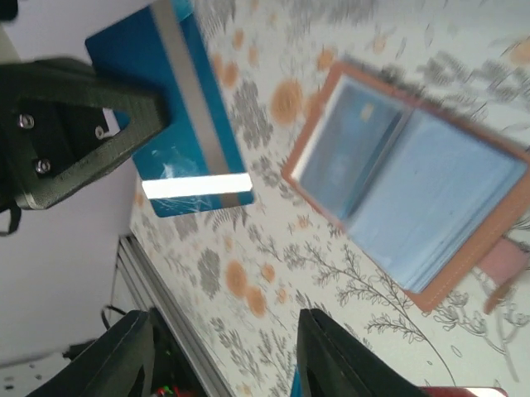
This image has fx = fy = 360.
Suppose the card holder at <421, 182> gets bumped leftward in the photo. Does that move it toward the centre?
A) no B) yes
B) yes
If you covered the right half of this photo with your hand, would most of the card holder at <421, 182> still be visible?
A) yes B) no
B) no
